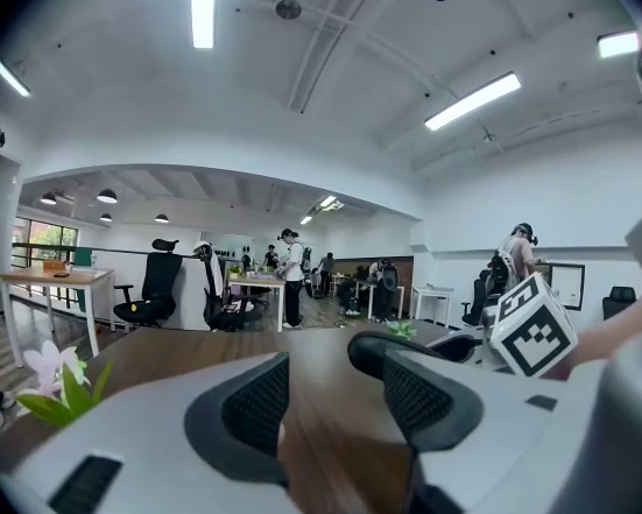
The distance between the lens and the spot at <446, 153> is 7.9 ft.
The depth at the spot at <481, 347> is 0.5 ft.
The depth of the spot at <203, 222> is 15.1 ft.
The Euclidean distance from the spot at <481, 347> to the spot at <479, 263> measures 10.9 ft.
The spot at <386, 155> lies at roughly 9.7 ft from the camera.
Comparing how far the spot at <293, 413> and the spot at <297, 113> are from the camera, the farther is the spot at <297, 113>.
